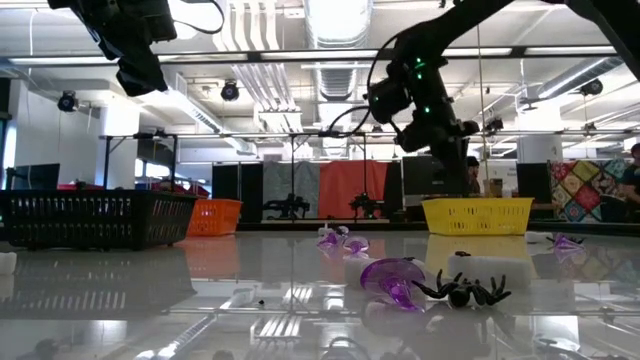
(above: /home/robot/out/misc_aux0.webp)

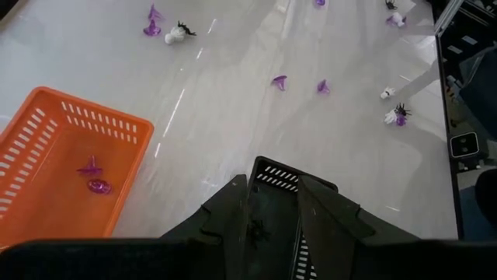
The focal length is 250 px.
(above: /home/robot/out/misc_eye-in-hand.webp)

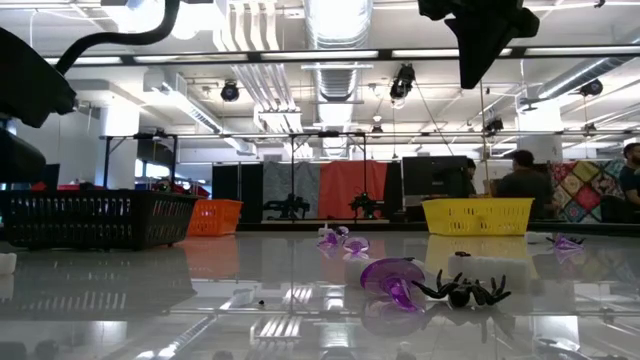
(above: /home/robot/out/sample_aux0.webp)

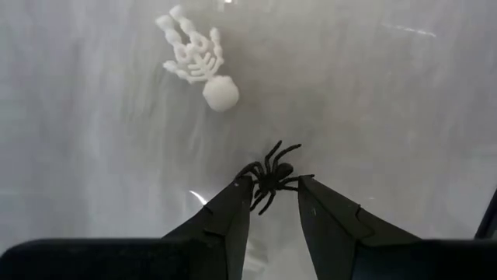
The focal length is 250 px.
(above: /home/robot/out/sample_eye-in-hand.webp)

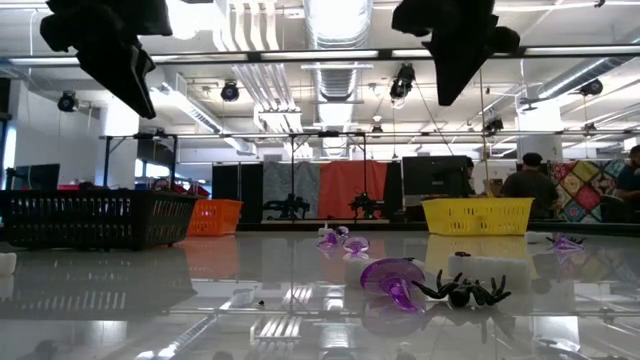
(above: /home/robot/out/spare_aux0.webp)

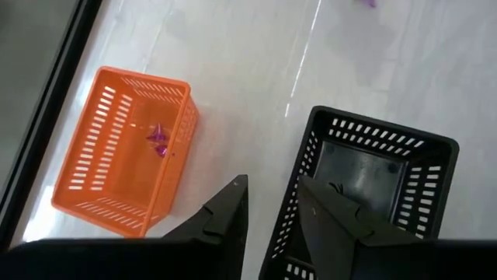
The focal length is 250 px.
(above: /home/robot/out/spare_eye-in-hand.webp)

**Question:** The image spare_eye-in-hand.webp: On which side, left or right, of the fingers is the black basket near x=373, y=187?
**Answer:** Confirmed: right.

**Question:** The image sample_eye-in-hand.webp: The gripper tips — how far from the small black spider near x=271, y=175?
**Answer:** Estimated at 0.7 centimeters.

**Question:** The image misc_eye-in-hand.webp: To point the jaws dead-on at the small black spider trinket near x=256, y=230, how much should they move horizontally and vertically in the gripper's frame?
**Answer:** Adjust 0.3 centimeters to the left and 15.5 centimeters down.

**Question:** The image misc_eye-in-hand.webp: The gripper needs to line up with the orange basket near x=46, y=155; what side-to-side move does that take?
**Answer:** About 22.8 centimeters to the left.

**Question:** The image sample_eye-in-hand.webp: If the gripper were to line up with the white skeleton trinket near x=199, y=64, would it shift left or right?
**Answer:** Left!

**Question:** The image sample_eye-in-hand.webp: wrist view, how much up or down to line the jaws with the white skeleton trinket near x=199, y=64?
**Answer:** A correction of 5.2 centimeters up.

